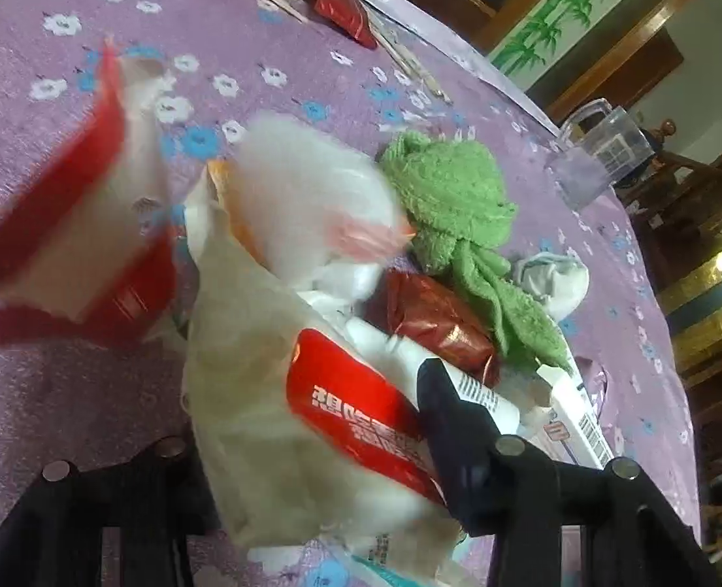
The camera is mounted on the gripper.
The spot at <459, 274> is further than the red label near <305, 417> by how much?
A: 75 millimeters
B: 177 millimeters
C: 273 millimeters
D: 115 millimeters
D: 115 millimeters
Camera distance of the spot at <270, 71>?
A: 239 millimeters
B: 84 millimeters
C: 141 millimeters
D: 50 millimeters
A: 239 millimeters
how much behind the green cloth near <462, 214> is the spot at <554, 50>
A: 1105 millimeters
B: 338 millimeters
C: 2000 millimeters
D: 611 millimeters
D: 611 millimeters
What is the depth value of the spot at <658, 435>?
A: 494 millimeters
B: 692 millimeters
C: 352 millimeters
C: 352 millimeters
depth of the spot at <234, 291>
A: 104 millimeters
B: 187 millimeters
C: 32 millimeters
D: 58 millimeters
A: 104 millimeters
